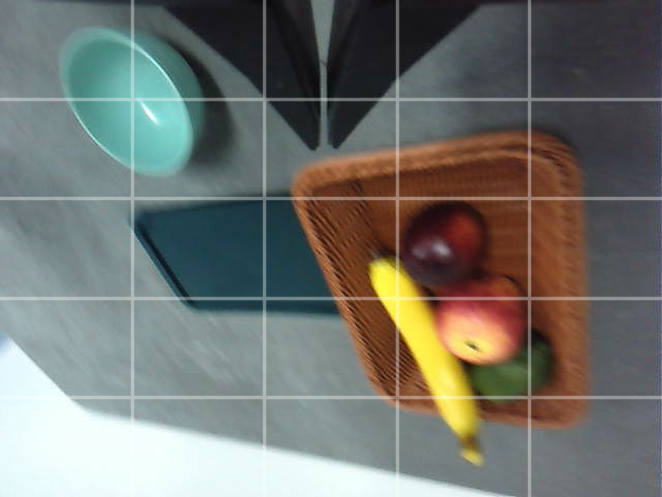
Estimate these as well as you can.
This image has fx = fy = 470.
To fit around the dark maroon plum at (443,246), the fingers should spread 68mm.
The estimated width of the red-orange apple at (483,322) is 67mm.
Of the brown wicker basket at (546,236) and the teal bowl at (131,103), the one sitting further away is the teal bowl.
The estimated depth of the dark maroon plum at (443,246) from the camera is 337mm.
